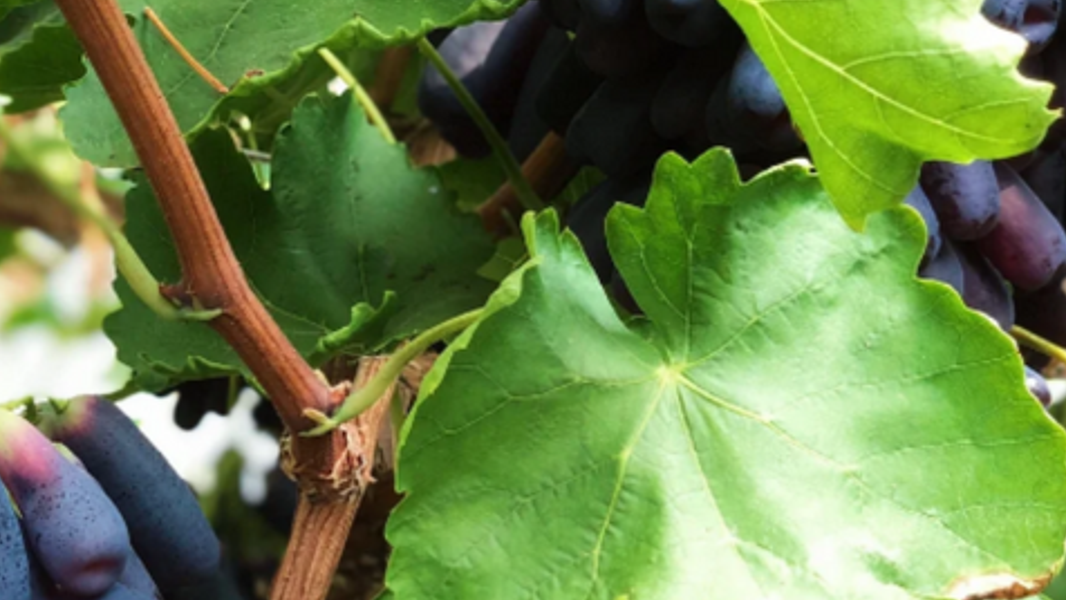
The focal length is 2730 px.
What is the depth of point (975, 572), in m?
0.45
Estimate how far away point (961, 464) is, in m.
0.46
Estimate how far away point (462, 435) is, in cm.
46.5
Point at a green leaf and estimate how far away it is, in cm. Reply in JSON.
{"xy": [724, 460], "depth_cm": 46.3}
